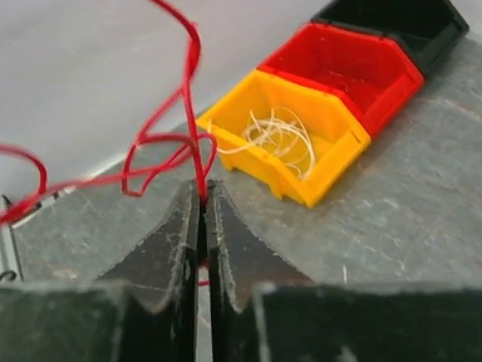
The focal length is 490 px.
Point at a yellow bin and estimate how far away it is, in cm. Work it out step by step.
Pixel: (338, 135)
Edge pixels: (247, 172), (319, 91)
Size in pixels = √((319 − 247)² + (172 − 91)²) = 108 px
Actual size ≈ 13.6 cm
Distance from the camera = focal length × actual size / size in pixels = 490 × 13.6 / 108 = 61.7 cm
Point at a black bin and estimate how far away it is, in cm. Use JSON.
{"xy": [418, 18], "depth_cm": 71.6}
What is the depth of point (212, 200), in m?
0.127
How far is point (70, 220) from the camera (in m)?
0.688
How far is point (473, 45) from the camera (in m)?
0.687
